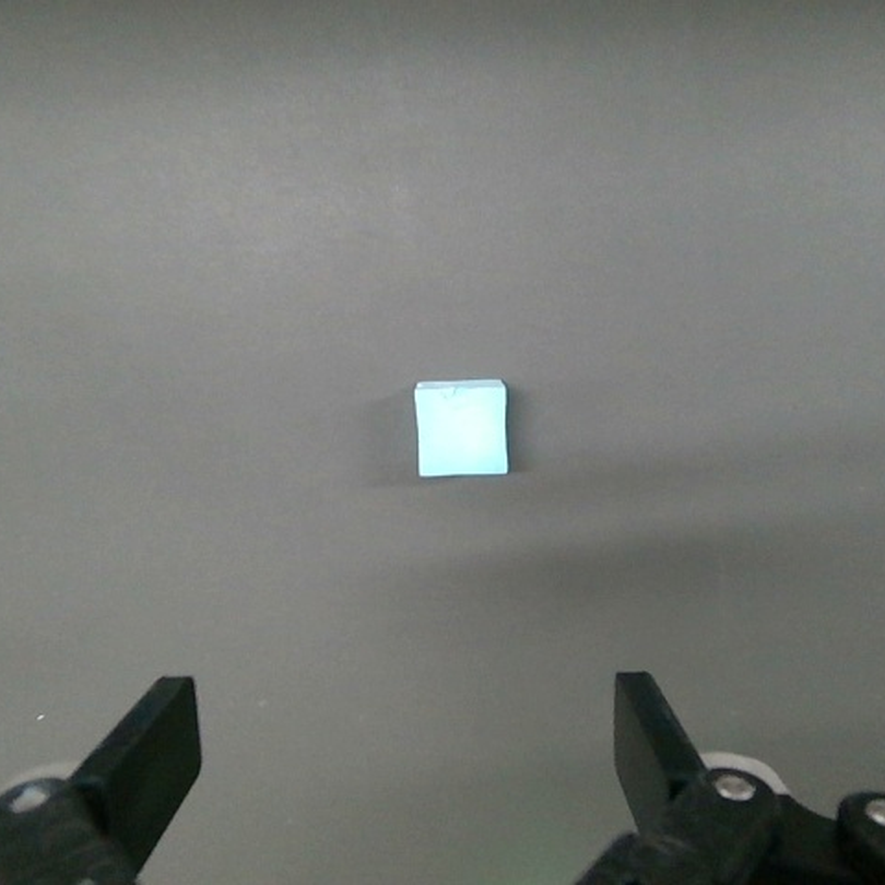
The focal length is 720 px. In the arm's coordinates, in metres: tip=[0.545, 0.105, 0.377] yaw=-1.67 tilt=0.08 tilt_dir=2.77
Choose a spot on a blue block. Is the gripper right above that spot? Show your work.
Blue block: at (458, 413)
Going straight down, the gripper lands at: (449, 460)
Error right in the picture ≈ 0.007 m
Error up in the picture ≈ 0.033 m
Picture right, in the arm's axes = (cos(yaw), sin(yaw)) = (cos(-1.67), sin(-1.67)) = (-0.099, -0.995)
Picture up, in the arm's axes = (-sin(yaw), cos(yaw)) = (0.995, -0.099)
Move = error right × picture right + error up × picture up = 0.007 × (-0.099, -0.995) + 0.033 × (0.995, -0.099) = (0.032, -0.010) m
Goal = tip + move = (0.545, 0.105) + (0.032, -0.010) = (0.577, 0.095) m
Length of the move = √(0.032² + (-0.010)²) = 0.034 m
Lined up (within 0.02 m)? 0.034 ≥ 0.02, so no
